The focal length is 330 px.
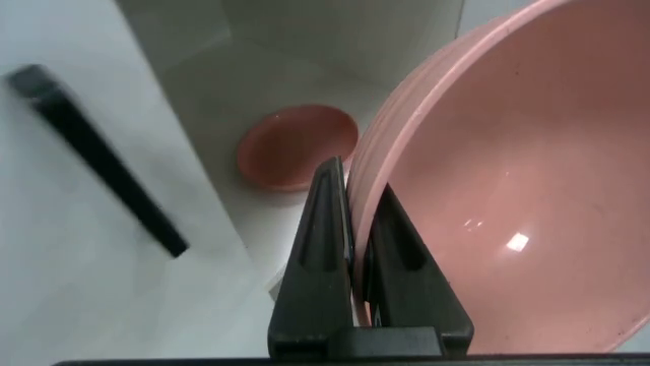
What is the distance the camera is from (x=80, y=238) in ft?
0.505

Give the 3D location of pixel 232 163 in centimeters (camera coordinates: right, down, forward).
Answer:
(-12.6, -3.5, 46.5)

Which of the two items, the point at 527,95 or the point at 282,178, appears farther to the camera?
the point at 282,178

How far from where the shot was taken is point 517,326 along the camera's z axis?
146mm

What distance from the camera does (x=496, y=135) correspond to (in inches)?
5.77

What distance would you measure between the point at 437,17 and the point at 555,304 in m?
0.392

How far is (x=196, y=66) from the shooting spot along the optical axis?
648 millimetres

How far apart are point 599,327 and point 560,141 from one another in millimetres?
80

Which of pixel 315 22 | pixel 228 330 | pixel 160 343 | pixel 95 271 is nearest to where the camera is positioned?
pixel 95 271

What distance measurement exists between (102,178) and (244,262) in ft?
0.510

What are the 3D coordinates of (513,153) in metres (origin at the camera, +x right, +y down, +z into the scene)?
(0.087, -0.016, 0.152)

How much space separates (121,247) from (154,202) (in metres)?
0.032

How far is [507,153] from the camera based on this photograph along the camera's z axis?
0.152 metres

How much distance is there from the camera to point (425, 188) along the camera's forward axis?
147 millimetres

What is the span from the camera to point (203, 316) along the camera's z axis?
264 millimetres

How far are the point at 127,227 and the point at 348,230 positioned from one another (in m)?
0.134

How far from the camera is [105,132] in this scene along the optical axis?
0.142 m

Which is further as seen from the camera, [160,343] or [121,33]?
[160,343]

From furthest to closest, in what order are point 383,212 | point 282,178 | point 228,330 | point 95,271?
point 282,178, point 228,330, point 95,271, point 383,212

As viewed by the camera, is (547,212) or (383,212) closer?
(383,212)

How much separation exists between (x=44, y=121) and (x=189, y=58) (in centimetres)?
62.7

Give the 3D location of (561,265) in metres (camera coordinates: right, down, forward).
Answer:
(0.109, 0.035, 0.152)

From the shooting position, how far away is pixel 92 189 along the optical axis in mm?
147
